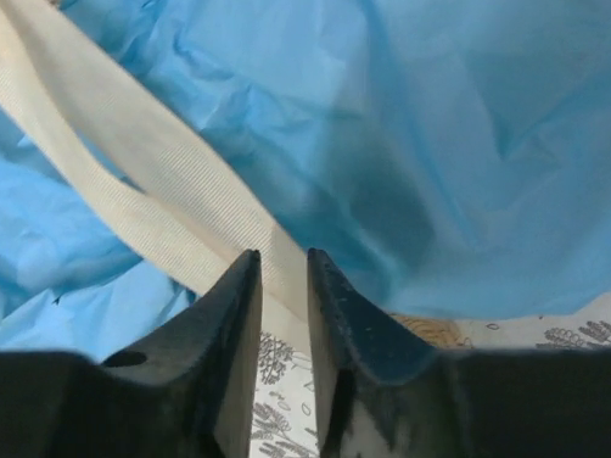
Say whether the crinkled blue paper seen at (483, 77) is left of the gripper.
No.
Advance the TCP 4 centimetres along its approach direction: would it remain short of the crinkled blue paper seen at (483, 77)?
No.
